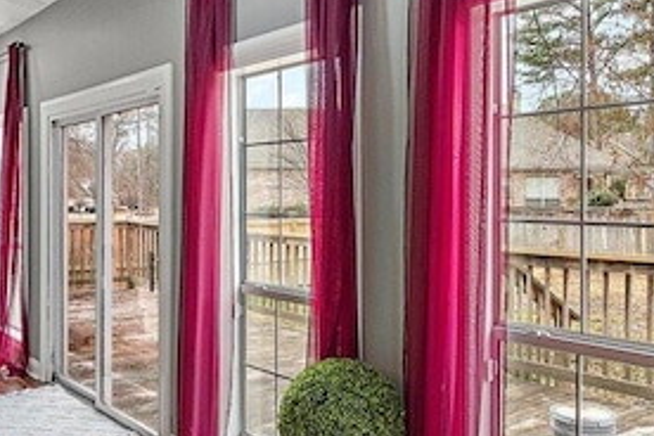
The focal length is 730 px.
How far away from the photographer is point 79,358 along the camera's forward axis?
17.2 feet

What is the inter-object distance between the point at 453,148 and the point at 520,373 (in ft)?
2.44

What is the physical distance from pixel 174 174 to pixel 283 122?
2.83 feet

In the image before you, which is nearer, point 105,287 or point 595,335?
point 595,335

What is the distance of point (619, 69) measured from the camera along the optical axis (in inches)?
83.5

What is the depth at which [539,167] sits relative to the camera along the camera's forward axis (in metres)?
2.30

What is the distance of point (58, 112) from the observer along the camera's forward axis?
199 inches

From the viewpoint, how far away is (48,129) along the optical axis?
5247 millimetres

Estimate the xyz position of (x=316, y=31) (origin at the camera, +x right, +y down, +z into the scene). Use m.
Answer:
(-0.05, -0.70, 2.73)

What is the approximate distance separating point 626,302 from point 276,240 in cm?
163

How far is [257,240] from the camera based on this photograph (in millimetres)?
3453

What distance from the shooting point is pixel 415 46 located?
239 cm

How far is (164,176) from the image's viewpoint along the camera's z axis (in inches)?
153

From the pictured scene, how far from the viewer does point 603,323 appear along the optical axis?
2.16 metres

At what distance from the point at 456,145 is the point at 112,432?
10.1 ft

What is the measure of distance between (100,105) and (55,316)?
1772 millimetres

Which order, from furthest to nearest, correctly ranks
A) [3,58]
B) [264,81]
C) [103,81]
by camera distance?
[3,58] → [103,81] → [264,81]

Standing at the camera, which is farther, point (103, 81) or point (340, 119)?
point (103, 81)

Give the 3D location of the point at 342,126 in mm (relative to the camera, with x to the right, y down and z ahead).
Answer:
(49, -331, 2640)

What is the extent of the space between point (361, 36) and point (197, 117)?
1.04 m

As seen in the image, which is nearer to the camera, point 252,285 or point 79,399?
point 252,285

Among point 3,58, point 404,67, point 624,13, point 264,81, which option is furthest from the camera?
point 3,58

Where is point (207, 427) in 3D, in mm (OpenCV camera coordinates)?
(-568, 979, 3409)
